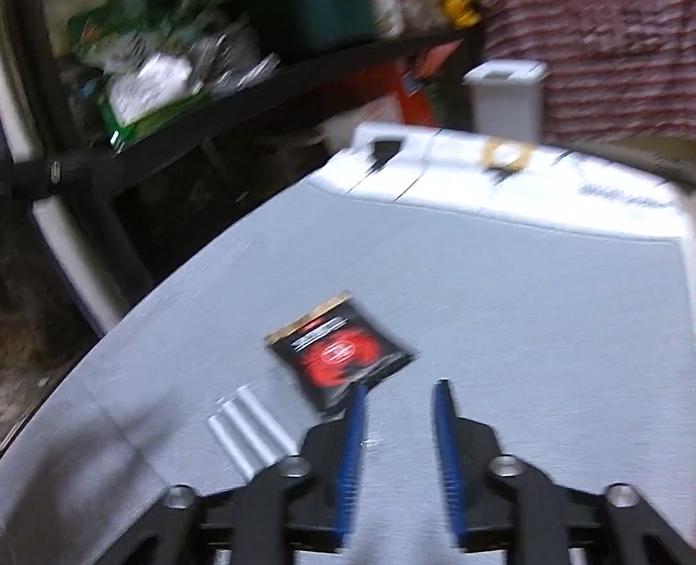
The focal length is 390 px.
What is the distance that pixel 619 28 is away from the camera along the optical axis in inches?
27.45

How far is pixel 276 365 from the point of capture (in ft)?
0.870

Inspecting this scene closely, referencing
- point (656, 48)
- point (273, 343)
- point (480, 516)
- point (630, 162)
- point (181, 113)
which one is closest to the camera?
point (480, 516)

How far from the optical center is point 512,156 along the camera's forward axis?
40.3cm

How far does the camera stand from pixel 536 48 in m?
0.894

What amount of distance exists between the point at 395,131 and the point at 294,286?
288 millimetres

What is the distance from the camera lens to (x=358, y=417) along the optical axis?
0.096 meters

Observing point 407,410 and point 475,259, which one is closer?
point 407,410

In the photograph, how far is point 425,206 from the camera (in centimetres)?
39.4

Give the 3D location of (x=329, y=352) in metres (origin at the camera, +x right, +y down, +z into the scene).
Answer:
(-0.013, 0.047, 0.257)

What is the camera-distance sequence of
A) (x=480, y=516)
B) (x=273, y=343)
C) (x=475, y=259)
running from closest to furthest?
(x=480, y=516), (x=273, y=343), (x=475, y=259)

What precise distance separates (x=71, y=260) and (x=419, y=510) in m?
0.363

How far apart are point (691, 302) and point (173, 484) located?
0.380 meters

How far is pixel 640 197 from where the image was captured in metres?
0.313

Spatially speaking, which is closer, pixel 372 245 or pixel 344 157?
pixel 372 245

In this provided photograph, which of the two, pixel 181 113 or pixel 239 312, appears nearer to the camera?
pixel 239 312

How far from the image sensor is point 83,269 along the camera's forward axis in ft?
1.057

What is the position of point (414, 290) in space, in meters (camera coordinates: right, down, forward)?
(0.051, 0.006, 0.294)

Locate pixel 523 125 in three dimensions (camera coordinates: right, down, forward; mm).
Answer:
(461, -433, 906)

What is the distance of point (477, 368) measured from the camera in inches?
8.82

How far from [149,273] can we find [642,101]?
48.73 inches

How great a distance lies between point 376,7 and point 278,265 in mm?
601

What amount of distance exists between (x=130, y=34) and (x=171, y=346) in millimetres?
380
